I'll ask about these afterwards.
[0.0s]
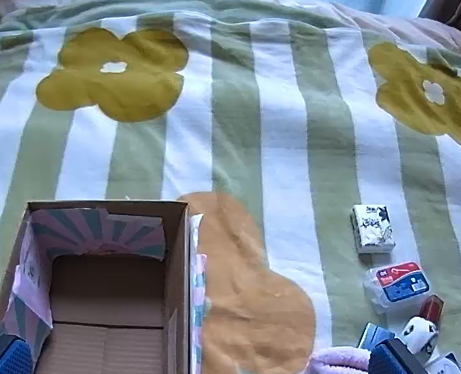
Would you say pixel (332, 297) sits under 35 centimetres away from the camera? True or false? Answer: False.
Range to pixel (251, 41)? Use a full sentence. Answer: In this image, the depth of pixel (251, 41) is roughly 69.8 centimetres.
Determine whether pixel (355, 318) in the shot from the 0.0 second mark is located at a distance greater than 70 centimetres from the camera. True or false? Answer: False.
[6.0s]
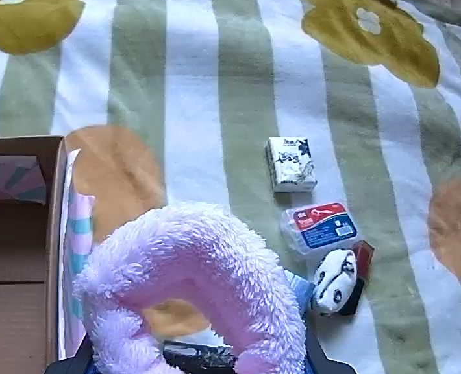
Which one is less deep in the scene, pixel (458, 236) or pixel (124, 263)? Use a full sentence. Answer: Looking at pixel (458, 236) and pixel (124, 263), the camera sits closer to pixel (124, 263).
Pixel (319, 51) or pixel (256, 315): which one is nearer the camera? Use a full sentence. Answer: Between pixel (319, 51) and pixel (256, 315), the lens is nearest to pixel (256, 315).
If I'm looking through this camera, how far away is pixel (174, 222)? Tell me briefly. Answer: The camera sees pixel (174, 222) at a depth of 9.4 centimetres.
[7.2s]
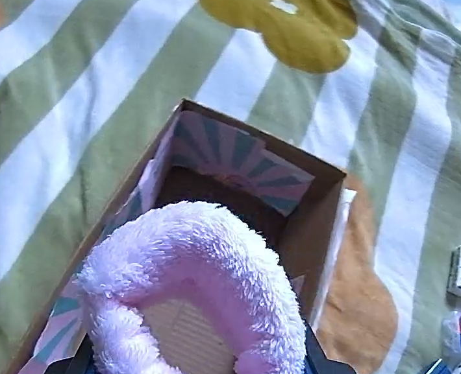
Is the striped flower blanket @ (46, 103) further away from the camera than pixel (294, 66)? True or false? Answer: False.
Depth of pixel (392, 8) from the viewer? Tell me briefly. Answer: Looking through the camera, pixel (392, 8) is about 63.8 centimetres away.
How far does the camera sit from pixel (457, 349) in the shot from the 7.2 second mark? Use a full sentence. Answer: The estimated depth of pixel (457, 349) in the shot from the 7.2 second mark from the camera is 38.0 centimetres.
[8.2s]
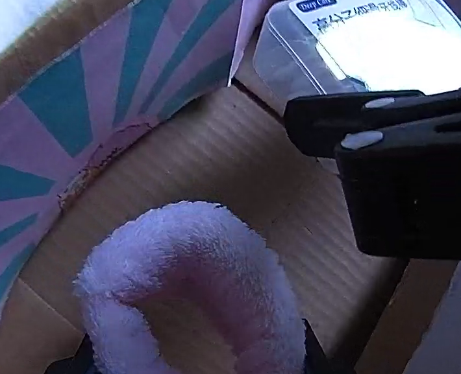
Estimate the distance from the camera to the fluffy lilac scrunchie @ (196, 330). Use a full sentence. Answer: The picture puts the fluffy lilac scrunchie @ (196, 330) at a depth of 16.2 centimetres.
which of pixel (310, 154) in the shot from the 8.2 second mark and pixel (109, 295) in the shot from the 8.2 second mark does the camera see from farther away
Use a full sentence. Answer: Given pixel (310, 154) in the shot from the 8.2 second mark and pixel (109, 295) in the shot from the 8.2 second mark, the farther one from the lens is pixel (310, 154) in the shot from the 8.2 second mark.
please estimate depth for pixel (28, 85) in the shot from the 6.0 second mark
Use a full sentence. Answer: The depth at pixel (28, 85) in the shot from the 6.0 second mark is 43.2 centimetres.
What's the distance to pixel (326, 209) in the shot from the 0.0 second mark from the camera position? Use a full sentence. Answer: The depth of pixel (326, 209) in the shot from the 0.0 second mark is 52.1 centimetres.
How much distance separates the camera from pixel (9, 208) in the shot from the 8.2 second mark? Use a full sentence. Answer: The range from the camera to pixel (9, 208) in the shot from the 8.2 second mark is 10.7 centimetres.
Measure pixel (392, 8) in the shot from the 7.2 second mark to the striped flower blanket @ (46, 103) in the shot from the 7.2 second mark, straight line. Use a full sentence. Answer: A string stretched from pixel (392, 8) in the shot from the 7.2 second mark to the striped flower blanket @ (46, 103) in the shot from the 7.2 second mark would measure 59.5 centimetres.
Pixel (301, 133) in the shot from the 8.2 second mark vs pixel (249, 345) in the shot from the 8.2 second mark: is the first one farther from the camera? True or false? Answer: True.
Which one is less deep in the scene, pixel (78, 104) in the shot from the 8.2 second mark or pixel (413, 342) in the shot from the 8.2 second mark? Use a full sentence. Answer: Between pixel (78, 104) in the shot from the 8.2 second mark and pixel (413, 342) in the shot from the 8.2 second mark, the one closer to the camera is pixel (78, 104) in the shot from the 8.2 second mark.
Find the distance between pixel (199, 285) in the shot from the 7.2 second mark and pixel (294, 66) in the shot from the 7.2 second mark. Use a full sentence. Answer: The direct distance between pixel (199, 285) in the shot from the 7.2 second mark and pixel (294, 66) in the shot from the 7.2 second mark works out to 47.8 centimetres.
